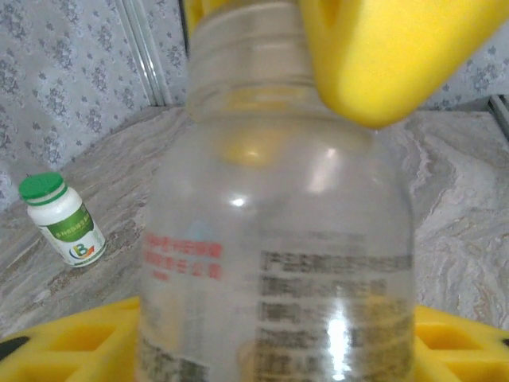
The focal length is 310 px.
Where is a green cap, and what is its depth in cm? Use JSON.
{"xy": [37, 186], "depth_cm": 31.0}
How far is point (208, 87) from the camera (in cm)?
6.1
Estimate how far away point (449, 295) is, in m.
0.278
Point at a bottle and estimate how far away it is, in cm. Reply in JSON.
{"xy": [57, 210], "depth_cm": 31.6}
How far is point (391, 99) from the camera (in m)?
0.043
